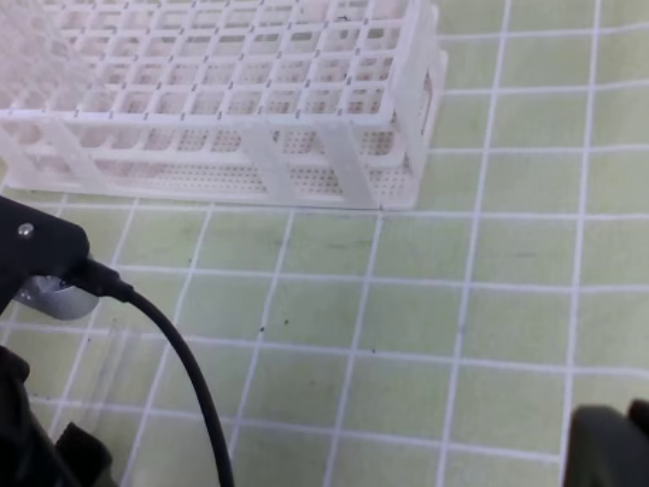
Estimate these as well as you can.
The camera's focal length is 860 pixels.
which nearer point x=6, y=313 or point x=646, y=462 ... Point x=646, y=462.
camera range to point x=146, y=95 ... 0.43 meters.
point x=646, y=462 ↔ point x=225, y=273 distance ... 0.36 meters.
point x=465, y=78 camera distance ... 0.47 meters.
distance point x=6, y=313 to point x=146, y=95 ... 0.14 meters.
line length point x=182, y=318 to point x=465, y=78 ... 0.20 meters.
